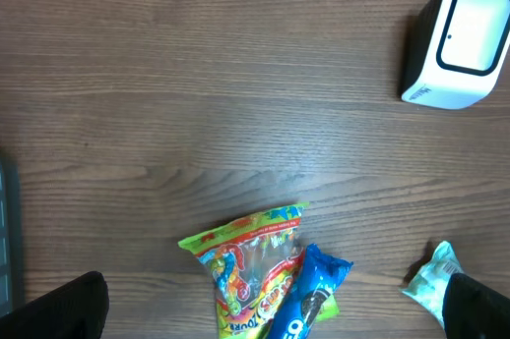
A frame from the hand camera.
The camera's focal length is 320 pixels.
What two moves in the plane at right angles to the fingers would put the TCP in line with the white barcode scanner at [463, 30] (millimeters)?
205 to the right, 65 up
